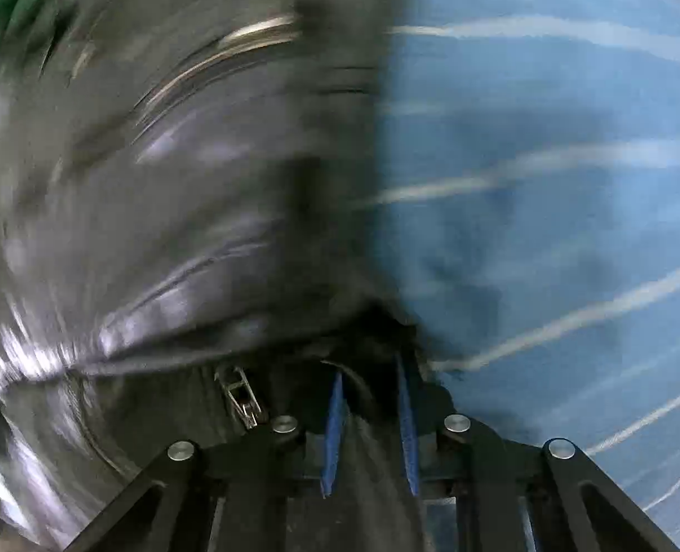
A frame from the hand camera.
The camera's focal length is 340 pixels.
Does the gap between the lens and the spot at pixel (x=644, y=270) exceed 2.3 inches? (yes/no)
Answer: yes
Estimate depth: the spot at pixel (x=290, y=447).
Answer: 2.8 inches
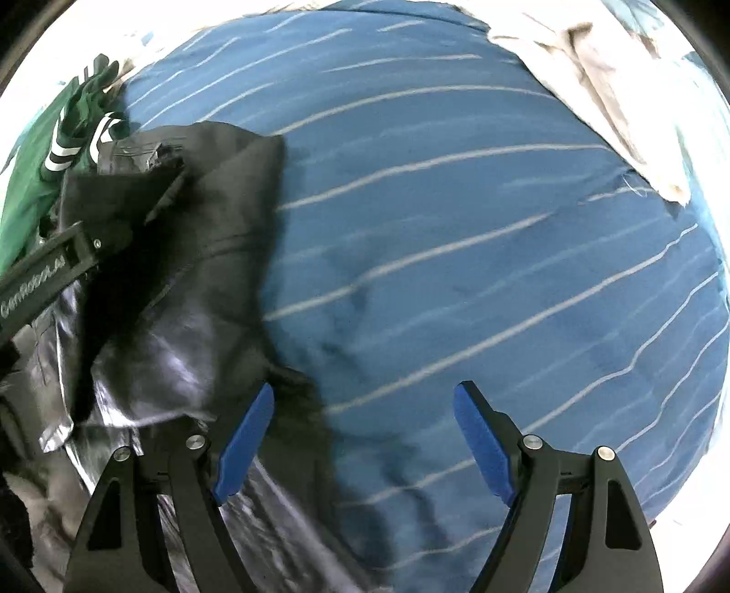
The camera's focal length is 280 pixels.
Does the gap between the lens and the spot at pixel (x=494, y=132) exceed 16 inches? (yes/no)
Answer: no
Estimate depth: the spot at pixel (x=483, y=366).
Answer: 6.1 inches
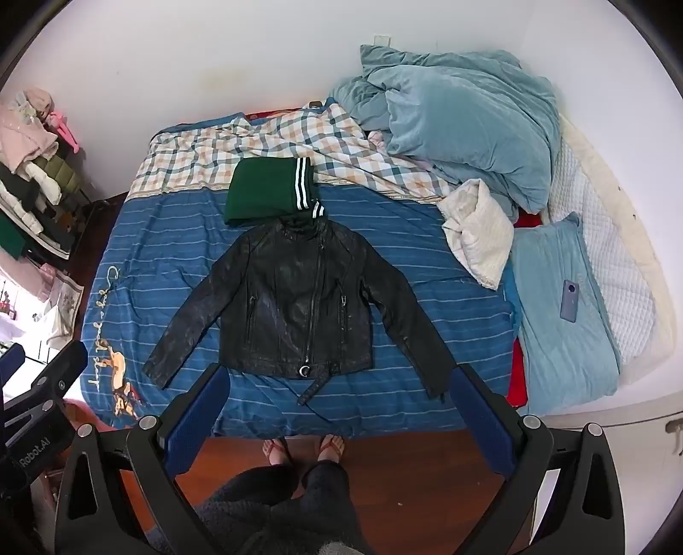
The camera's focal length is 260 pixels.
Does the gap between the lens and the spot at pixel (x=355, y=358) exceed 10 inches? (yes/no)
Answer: yes
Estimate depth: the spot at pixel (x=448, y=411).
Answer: 27.3 inches
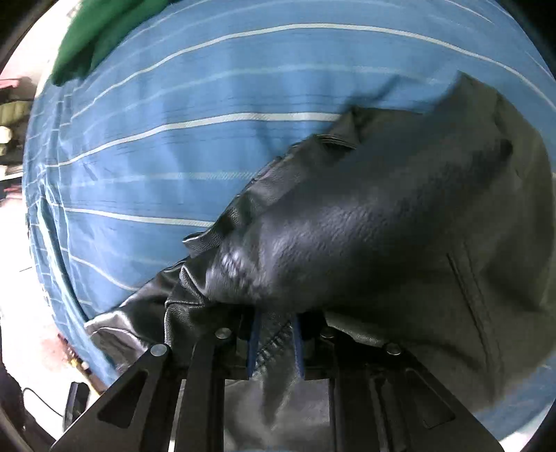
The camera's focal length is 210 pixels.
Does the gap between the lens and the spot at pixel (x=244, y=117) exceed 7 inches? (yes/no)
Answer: no
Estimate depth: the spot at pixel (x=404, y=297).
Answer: 3.8 inches
